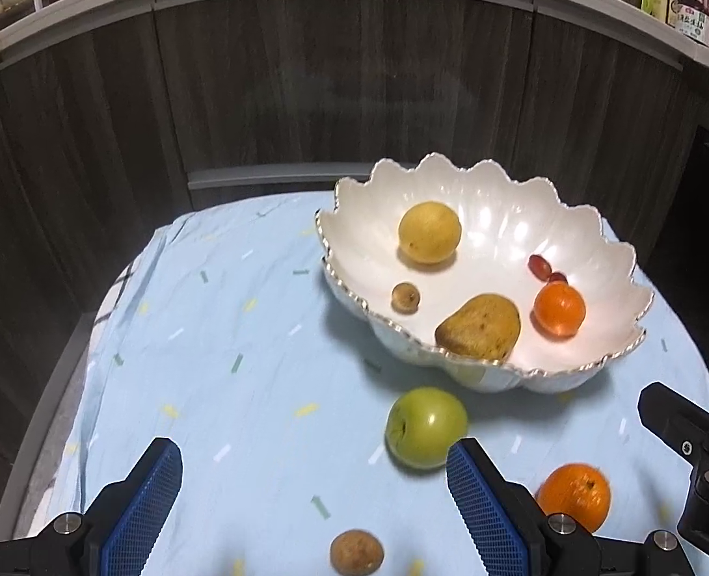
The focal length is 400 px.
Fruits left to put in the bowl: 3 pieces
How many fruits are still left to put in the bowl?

There are 3 pieces of fruit left to put in the bowl.

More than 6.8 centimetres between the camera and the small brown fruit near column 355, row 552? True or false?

True.

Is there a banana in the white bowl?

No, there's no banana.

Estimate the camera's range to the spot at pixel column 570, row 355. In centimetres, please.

~28 centimetres.

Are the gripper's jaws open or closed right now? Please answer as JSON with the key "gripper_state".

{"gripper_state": "open"}

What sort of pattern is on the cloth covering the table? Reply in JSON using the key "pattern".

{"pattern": "scattered small dashes in yellow, green and white"}

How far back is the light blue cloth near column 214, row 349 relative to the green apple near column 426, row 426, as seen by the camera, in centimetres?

~8 centimetres.

